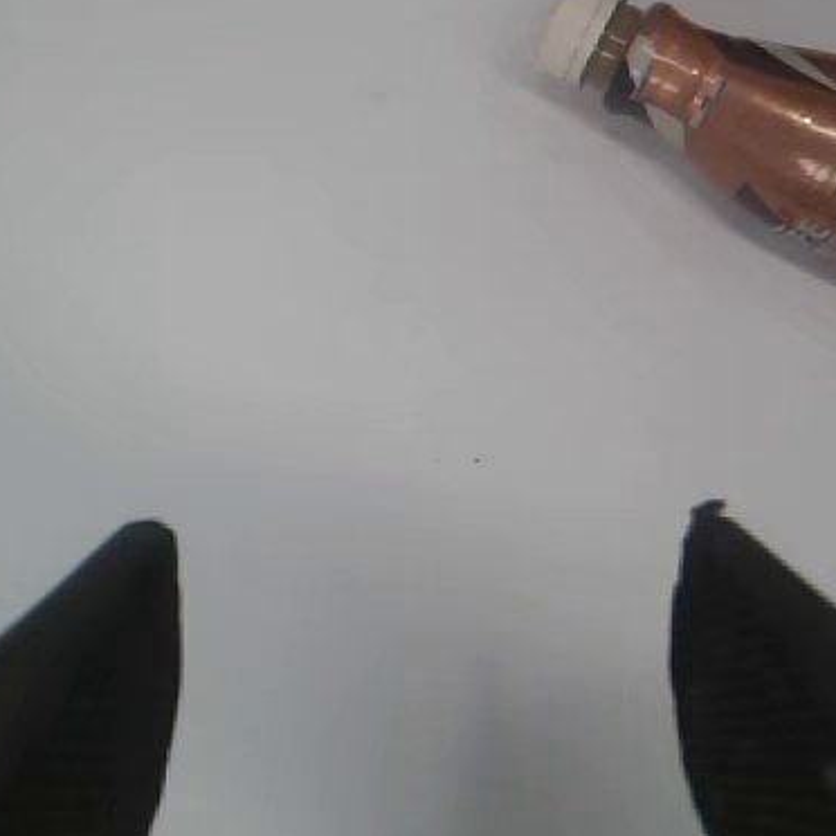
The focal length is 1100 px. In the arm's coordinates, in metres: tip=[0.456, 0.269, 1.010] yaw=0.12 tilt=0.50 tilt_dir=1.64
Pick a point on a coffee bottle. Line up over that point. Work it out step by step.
Coffee bottle: at (832, 167)
Going straight down, the gripper lands at: (391, 503)
Error right in the picture ≈ 0.129 m
Error up in the picture ≈ 0.103 m
Picture right, in the arm's axes = (cos(yaw), sin(yaw)) = (cos(0.12), sin(0.12)) = (0.993, 0.120)
Picture up, in the arm's axes = (-sin(yaw), cos(yaw)) = (-0.120, 0.993)
Move = error right × picture right + error up × picture up = 0.129 × (0.993, 0.120) + 0.103 × (-0.120, 0.993) = (0.116, 0.118) m
Target = tip + move = (0.456, 0.269) + (0.116, 0.118) = (0.572, 0.387) m
Distance to move = √(0.116² + 0.118²) = 0.165 m
Lined up before the move (within 0.02 m)? 0.165 ≥ 0.02, so no
